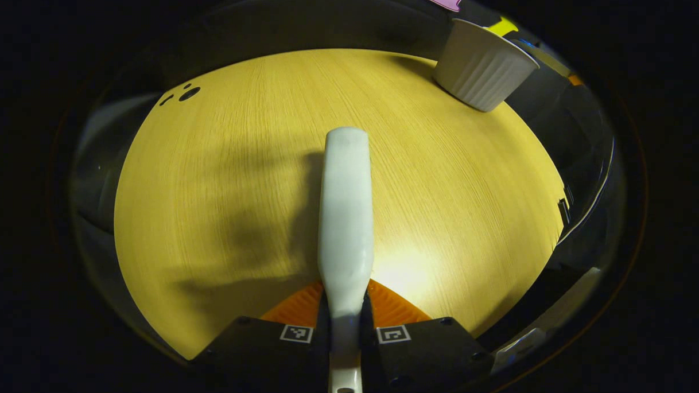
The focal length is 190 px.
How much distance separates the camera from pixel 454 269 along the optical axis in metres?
0.17

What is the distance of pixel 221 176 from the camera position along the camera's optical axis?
6.45 inches

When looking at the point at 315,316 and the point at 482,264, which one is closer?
the point at 315,316

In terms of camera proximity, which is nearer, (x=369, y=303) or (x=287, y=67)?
(x=369, y=303)

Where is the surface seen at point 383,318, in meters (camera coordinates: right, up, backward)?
(0.020, -0.077, -0.080)

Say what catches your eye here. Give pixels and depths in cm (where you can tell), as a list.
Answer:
- bin (484,65)
- small broom (345,212): 11.4 cm

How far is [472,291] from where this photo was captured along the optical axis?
156 mm

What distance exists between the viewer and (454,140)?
226 mm

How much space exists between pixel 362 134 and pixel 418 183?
96 mm

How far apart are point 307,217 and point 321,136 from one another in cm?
10.5

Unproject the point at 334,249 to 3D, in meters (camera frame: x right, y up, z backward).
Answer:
(-0.009, -0.036, -0.106)

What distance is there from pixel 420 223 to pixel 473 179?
4.52 inches

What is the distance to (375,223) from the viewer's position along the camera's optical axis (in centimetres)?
17.3

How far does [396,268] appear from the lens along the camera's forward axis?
16.0 cm

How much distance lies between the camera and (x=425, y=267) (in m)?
0.16

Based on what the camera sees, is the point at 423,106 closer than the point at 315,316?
No

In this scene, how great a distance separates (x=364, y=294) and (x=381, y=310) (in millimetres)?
18

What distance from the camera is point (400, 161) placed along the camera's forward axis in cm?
20.0
